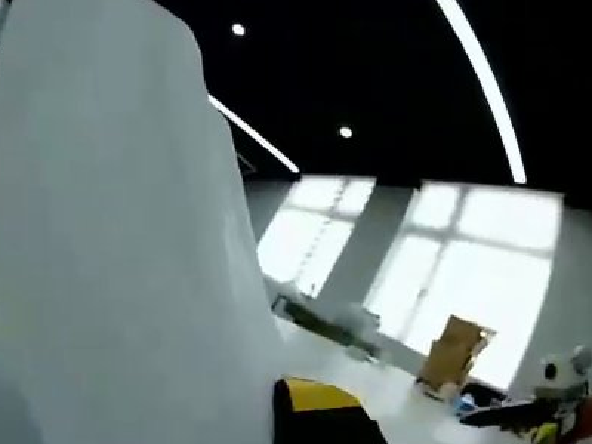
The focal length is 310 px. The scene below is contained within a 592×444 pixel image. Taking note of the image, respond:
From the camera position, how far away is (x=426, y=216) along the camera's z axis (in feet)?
10.52

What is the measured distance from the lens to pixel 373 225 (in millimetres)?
3649

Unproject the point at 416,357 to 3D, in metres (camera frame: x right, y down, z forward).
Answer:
(1.091, 1.180, 2.437)

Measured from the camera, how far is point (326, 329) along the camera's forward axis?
107.94 inches

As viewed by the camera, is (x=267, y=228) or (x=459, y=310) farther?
(x=267, y=228)

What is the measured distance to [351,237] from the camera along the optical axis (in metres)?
3.79

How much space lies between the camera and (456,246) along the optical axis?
2.76 meters

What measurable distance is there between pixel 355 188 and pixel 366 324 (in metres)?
2.16

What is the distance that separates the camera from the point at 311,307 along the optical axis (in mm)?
3610

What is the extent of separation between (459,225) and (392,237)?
30.63 inches

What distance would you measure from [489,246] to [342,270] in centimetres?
170.7

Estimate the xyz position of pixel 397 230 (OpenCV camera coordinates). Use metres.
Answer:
(1.135, 0.085, 3.364)

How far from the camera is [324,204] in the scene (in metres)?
4.53

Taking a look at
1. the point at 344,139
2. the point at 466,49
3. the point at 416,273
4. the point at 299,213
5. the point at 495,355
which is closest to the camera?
the point at 466,49

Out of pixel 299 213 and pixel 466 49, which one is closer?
pixel 466 49

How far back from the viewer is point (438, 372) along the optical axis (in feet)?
4.94

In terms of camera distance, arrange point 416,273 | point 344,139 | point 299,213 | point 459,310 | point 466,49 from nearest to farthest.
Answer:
point 466,49 → point 459,310 → point 416,273 → point 344,139 → point 299,213

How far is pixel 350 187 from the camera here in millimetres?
4366

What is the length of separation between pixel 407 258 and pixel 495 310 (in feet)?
3.73

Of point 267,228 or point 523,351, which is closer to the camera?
point 523,351

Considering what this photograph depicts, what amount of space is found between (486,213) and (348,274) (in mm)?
1676

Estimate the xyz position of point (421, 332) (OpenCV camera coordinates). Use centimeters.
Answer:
(115.4, 98.4, 255.6)

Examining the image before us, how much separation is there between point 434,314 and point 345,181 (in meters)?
2.47
